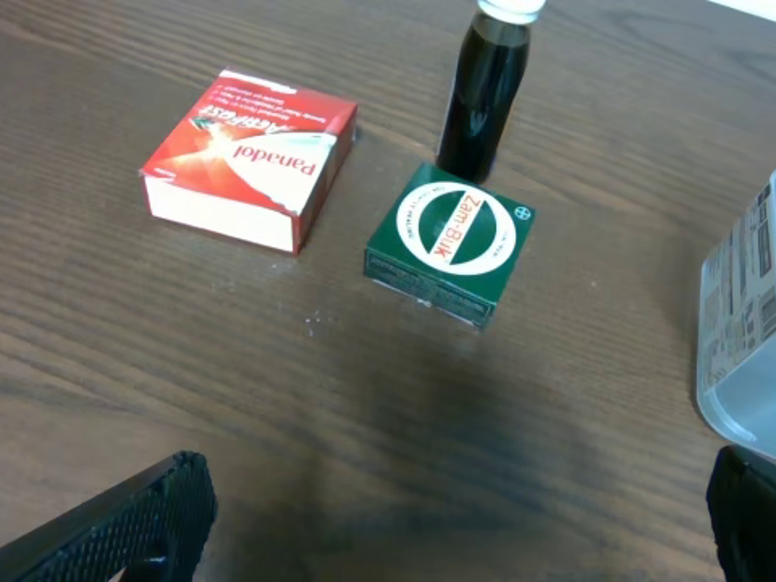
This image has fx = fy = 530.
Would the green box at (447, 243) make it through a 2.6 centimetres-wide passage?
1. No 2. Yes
1. No
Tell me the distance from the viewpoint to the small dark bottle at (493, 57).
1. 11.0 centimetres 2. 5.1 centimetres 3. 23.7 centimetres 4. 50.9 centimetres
3. 23.7 centimetres
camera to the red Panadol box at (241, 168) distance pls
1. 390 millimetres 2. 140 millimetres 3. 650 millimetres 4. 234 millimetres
4. 234 millimetres
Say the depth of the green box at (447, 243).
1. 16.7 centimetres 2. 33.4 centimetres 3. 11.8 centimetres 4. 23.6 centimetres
4. 23.6 centimetres
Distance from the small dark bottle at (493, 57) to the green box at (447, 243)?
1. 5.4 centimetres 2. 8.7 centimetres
2. 8.7 centimetres
